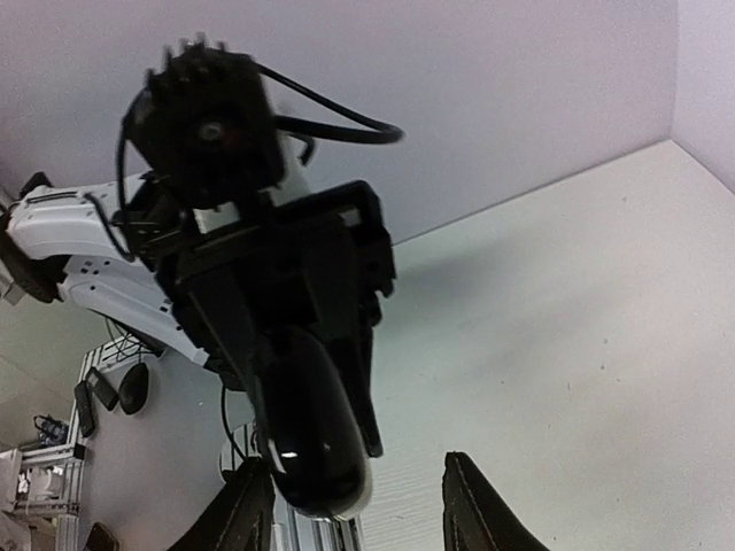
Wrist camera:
Q: How much further from the camera does the point at (670, 408) appear to be than the point at (327, 463)?
A: 9.7 inches
Q: How much further from the camera does the point at (23, 310) appear to be than the point at (103, 115)?
A: 26.2 inches
Q: How much further from the camera does the point at (682, 188) appear to be than the point at (316, 402)?
A: 15.4 inches
